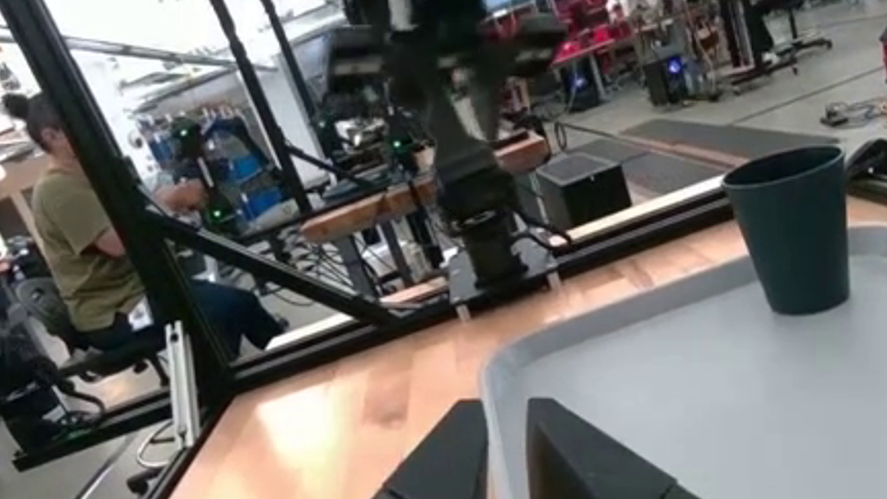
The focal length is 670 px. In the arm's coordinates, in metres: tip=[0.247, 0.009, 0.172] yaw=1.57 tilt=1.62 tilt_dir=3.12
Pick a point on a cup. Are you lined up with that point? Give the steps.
Cup: pixel (785, 189)
Where the gripper would land, going straight down: below the picture
Error right in the picture: about 0.198 m
Error up in the picture: about 0.350 m
Picture right, in the arm's axes = (cos(yaw), sin(yaw)) = (cos(1.57), sin(1.57)) = (0.001, 1.000)
Picture up, in the arm's axes = (-sin(yaw), cos(yaw)) = (-1.000, 0.001)
Move = error right * picture right + error up * picture up = 0.198 * (0.001, 1.000) + 0.350 * (-1.000, 0.001) = (-0.350, 0.198) m
New position = tip + move = (0.247, 0.009) + (-0.350, 0.198) = (-0.103, 0.207) m
Length of the move = sqrt((-0.350)^2 + 0.198^2) = 0.402 m
Lined up (within 0.02 m)? 0.402 >= 0.02, so no
